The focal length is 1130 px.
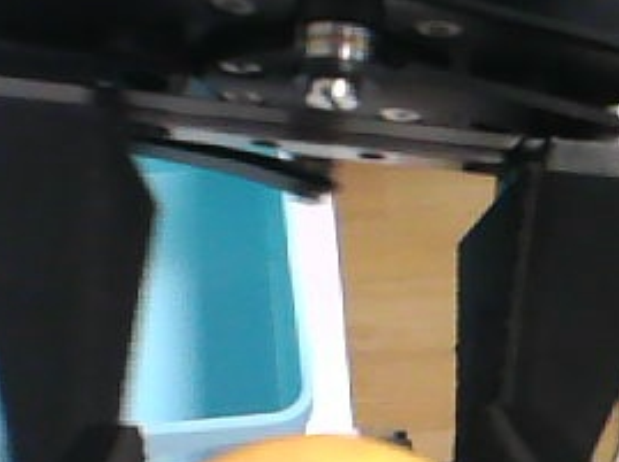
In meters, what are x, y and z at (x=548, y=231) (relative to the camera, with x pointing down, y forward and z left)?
(0.000, 0.161, -0.034)

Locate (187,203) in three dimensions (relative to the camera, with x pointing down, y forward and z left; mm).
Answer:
(-14, 554, 60)

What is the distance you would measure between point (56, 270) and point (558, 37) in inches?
3.08

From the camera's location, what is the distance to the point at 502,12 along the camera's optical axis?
0.141 m

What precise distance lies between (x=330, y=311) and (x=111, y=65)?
0.355m

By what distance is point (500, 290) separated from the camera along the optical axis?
0.168 metres

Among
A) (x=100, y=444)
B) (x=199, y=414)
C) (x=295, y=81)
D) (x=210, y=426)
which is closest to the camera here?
(x=100, y=444)

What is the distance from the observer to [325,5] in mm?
143

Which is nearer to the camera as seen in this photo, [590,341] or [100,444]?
[100,444]

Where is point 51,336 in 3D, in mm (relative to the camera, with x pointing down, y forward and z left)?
(15, 166, 37)

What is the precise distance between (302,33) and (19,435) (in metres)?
0.072

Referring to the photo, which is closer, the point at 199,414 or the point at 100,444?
the point at 100,444

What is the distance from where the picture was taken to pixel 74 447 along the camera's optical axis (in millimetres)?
113

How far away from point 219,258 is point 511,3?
1.299 ft

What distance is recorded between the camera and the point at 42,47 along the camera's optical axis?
6.34 inches

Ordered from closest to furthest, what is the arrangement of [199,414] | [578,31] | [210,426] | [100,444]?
[100,444] → [578,31] → [210,426] → [199,414]

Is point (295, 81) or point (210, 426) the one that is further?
point (210, 426)

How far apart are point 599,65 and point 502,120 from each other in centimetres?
2.0

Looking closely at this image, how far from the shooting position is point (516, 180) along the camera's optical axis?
6.57 inches

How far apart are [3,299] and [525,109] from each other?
0.080 meters

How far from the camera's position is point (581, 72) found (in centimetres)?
15.0

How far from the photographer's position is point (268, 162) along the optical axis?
7.46 inches

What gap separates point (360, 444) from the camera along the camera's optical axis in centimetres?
9.5
